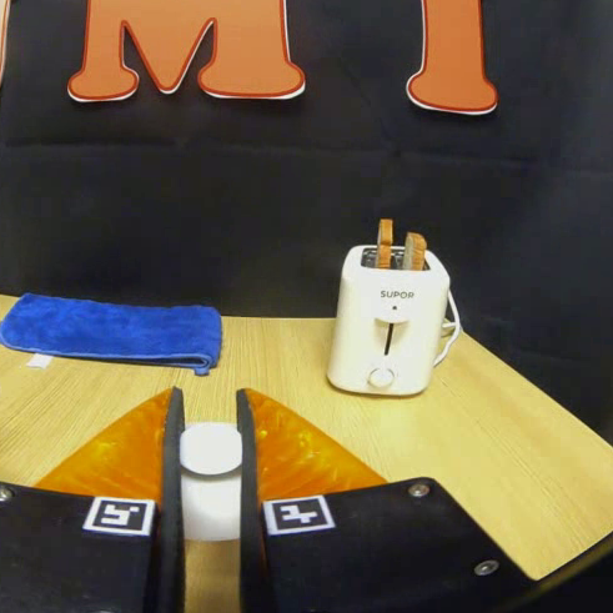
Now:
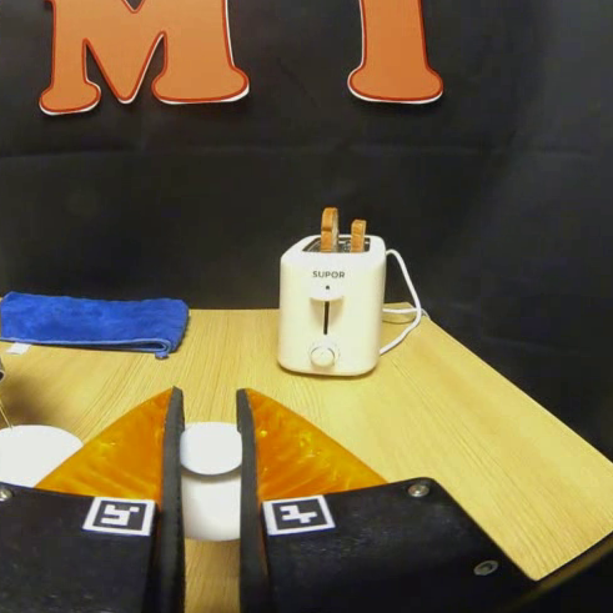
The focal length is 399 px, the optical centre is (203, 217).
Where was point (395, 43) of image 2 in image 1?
[455, 49]
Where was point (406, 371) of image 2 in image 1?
[455, 389]
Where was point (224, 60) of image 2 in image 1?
[279, 54]
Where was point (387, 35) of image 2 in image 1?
[448, 41]
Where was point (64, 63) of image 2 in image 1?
[98, 45]
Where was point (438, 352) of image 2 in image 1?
[482, 369]
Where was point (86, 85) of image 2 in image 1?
[123, 71]
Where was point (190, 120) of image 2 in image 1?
[237, 116]
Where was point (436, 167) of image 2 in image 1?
[485, 181]
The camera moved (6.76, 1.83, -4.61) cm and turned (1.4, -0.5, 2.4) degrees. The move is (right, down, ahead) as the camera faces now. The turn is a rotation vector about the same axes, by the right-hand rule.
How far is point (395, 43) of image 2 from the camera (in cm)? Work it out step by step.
In image 1: (455, 49)
Lens distortion: too large to triangulate
Depth: about 49.5 cm
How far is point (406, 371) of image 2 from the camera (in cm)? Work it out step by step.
In image 1: (455, 389)
Lens distortion: too large to triangulate
Depth: about 39.4 cm
